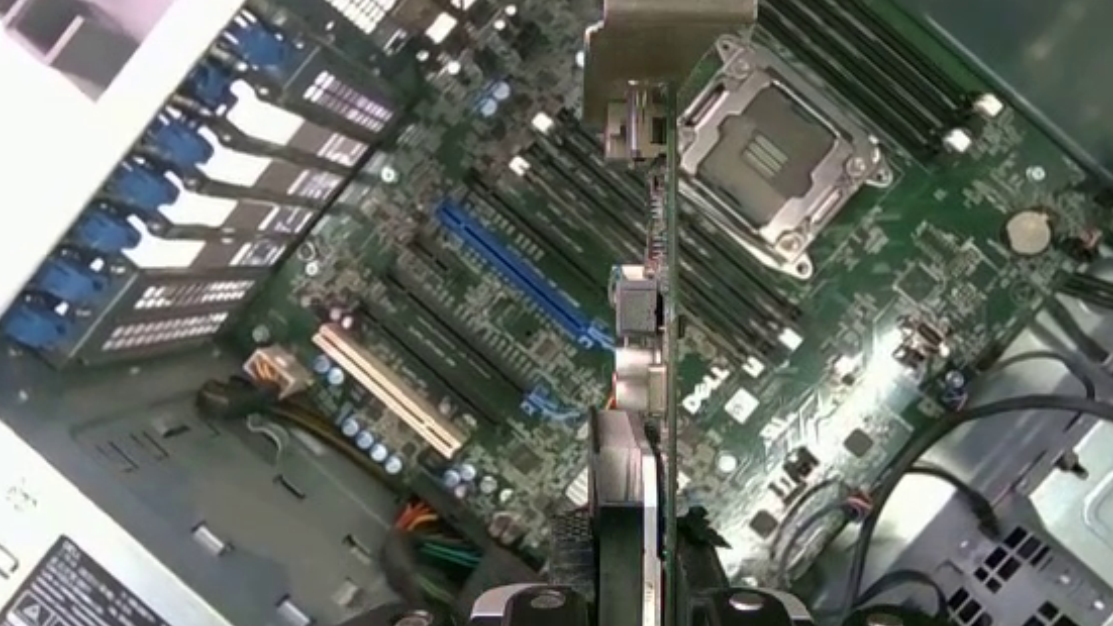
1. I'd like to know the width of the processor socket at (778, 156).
approx. 8.3 cm
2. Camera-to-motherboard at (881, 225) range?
approx. 36.6 cm
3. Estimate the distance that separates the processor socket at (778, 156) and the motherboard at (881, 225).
approx. 5.7 cm
